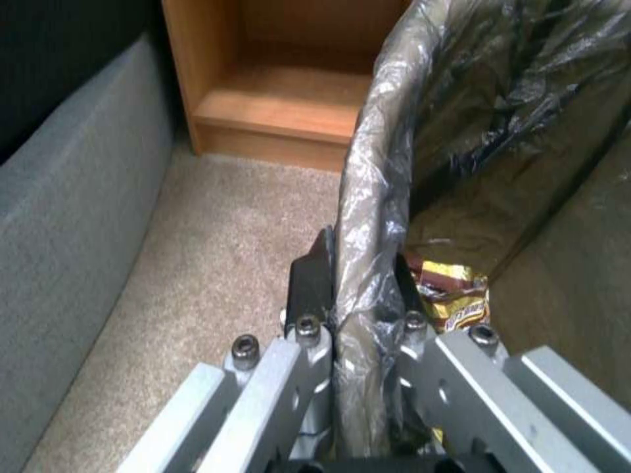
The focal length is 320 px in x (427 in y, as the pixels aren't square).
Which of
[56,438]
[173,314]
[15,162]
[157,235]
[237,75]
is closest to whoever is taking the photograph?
[15,162]

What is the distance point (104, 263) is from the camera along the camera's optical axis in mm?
422

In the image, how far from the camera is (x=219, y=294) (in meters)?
0.471

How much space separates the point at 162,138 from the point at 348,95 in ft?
1.166

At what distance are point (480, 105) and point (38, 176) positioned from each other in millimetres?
397

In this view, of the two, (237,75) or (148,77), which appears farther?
(237,75)

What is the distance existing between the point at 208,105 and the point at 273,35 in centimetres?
24.6

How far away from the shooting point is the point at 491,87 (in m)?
0.173

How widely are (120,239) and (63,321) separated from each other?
112mm

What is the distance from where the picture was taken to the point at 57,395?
370 millimetres

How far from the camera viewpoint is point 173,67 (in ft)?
2.008

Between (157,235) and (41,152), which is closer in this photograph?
(41,152)

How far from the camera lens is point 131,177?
0.469 metres

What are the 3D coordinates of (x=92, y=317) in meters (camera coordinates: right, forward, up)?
(-0.286, 0.411, -0.077)

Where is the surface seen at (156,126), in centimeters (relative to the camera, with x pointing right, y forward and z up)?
(-26.4, 53.6, 14.0)

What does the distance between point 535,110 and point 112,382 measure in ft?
1.552

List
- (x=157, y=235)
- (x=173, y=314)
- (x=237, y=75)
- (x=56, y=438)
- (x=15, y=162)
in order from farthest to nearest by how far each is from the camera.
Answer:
1. (x=237, y=75)
2. (x=157, y=235)
3. (x=173, y=314)
4. (x=56, y=438)
5. (x=15, y=162)

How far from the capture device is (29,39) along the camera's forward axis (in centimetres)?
31.5

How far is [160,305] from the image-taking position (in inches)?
18.02

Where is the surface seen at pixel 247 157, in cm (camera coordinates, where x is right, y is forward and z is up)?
(-13.3, 63.9, 12.0)

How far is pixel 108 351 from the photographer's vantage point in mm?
419

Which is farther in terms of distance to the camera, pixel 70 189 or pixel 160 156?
pixel 160 156

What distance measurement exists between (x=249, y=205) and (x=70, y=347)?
0.296 m
